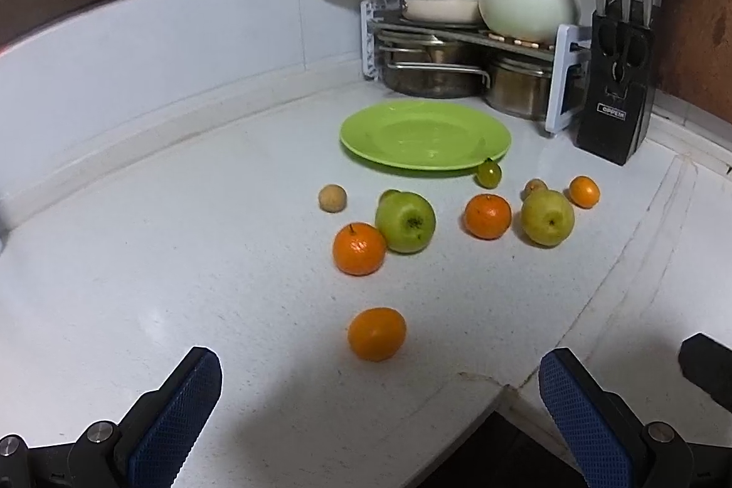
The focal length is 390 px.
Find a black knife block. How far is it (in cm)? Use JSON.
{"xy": [623, 88], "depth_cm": 40.9}
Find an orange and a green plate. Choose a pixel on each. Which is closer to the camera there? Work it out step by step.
Orange: pixel (376, 334), depth ≈ 23.3 cm
Green plate: pixel (431, 136), depth ≈ 50.4 cm
Compare the depths: 23.3 < 50.4
Answer: orange
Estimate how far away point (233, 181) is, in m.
0.43
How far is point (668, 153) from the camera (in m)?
0.50
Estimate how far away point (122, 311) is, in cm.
27.7
